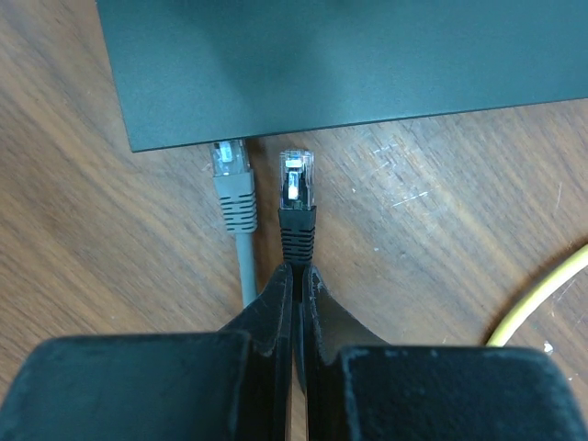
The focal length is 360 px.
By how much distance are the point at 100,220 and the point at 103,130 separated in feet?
0.12

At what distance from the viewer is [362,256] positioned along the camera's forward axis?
0.15 m

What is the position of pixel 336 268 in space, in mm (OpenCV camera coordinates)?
(15, 18, 152)

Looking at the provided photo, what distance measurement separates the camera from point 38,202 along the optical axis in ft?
0.47

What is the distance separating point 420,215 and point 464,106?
0.05 metres

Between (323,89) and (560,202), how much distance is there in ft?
0.36

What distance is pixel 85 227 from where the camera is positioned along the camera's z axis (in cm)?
14.6

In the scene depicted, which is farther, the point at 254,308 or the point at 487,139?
the point at 487,139

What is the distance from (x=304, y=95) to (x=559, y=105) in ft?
0.33

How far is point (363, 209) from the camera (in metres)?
0.14

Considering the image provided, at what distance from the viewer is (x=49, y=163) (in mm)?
138

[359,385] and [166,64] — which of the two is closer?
[359,385]

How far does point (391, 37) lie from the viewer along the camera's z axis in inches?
4.11

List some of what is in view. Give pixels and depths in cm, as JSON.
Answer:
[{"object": "black plug", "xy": [296, 197], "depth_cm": 12.9}, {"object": "grey plug", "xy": [231, 175], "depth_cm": 12.4}, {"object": "switch", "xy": [322, 64], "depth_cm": 10.6}]

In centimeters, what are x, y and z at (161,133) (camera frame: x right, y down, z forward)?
(-4.3, -2.9, 11.2)

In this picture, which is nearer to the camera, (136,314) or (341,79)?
(341,79)

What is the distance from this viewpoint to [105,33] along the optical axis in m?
0.10

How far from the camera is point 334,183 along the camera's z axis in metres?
0.14
